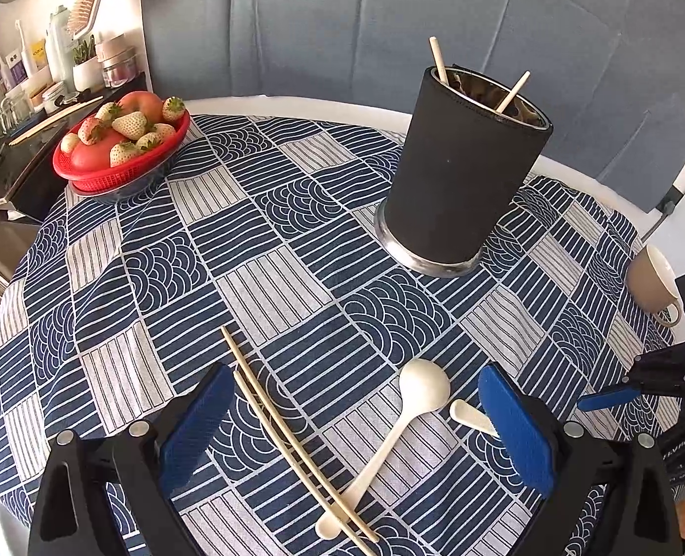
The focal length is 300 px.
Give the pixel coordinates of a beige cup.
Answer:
(654, 282)

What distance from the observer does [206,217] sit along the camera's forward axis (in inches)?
11.12

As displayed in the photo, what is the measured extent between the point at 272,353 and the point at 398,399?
0.099 meters

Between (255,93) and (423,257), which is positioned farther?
(255,93)

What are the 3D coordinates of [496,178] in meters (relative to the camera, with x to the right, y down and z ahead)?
(0.108, -0.071, 0.187)

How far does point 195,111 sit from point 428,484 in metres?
0.629

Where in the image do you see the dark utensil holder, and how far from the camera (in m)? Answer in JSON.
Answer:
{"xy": [459, 176], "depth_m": 0.194}

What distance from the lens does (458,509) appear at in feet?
0.527

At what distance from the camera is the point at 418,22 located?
1.016 feet

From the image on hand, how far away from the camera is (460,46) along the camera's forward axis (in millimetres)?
328

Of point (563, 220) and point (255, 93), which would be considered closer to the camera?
point (563, 220)

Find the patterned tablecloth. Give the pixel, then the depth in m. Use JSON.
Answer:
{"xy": [277, 235], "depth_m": 0.280}

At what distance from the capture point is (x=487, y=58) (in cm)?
33.3

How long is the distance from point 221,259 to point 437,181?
0.192m

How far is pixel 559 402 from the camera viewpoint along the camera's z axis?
0.695 ft

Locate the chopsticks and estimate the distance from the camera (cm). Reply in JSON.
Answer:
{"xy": [299, 449], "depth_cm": 17.7}

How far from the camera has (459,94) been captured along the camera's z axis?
0.512 feet

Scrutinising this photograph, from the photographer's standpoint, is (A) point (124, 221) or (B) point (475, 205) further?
(A) point (124, 221)

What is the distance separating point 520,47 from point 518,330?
1.369ft

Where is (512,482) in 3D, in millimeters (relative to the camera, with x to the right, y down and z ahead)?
(133, 163, 172)

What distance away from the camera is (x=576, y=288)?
0.950 feet
